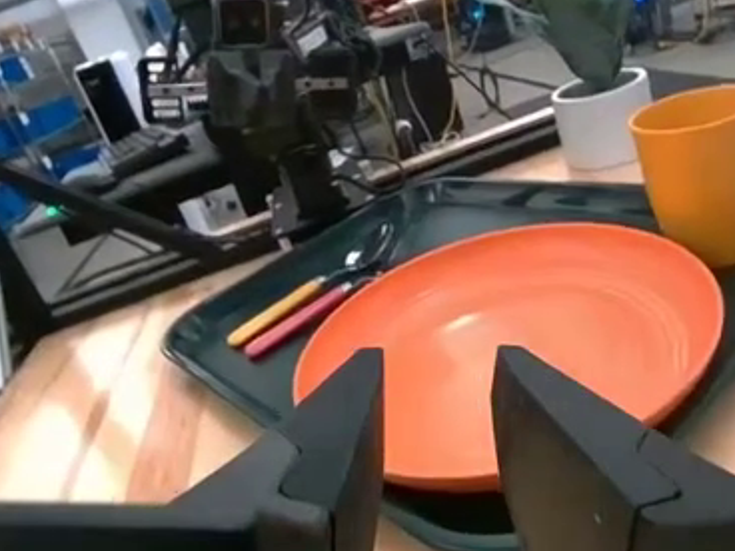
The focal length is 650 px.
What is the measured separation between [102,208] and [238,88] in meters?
0.288

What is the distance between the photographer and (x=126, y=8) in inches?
177.27

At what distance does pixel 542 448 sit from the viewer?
8.0 cm

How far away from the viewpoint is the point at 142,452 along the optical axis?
465mm

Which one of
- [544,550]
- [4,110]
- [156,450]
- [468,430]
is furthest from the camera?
[4,110]

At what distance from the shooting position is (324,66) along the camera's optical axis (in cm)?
59.7

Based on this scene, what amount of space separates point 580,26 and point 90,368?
582mm

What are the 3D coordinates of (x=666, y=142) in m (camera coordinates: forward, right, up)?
(0.395, 0.184, 0.082)

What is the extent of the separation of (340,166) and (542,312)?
17.73 inches

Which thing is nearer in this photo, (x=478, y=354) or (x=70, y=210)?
(x=478, y=354)

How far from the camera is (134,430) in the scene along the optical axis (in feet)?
1.626

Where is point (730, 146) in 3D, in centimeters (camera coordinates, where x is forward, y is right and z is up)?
(38.4, 21.8, 7.7)

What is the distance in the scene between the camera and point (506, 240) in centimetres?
49.2

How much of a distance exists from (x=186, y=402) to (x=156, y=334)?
17.1cm

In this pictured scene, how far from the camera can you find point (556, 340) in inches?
15.47

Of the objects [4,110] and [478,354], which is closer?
[478,354]

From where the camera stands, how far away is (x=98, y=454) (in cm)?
48.3
